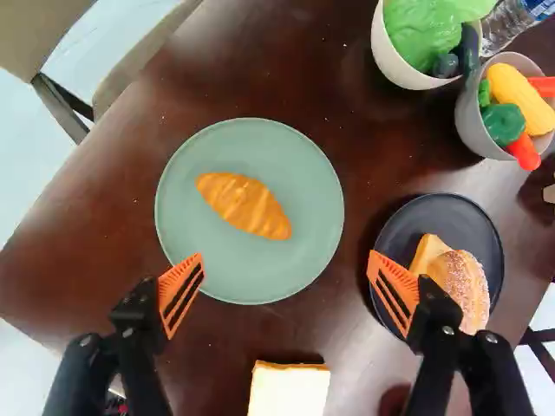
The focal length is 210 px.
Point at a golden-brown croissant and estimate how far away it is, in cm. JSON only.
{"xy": [244, 206], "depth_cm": 25.7}
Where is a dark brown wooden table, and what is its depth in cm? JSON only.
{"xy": [103, 199], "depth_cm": 27.4}
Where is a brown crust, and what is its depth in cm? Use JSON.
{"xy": [288, 394], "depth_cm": 29.3}
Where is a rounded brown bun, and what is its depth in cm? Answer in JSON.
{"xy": [465, 286], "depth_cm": 27.2}
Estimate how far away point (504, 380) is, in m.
0.081
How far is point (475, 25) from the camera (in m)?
0.276
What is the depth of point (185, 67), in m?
0.289
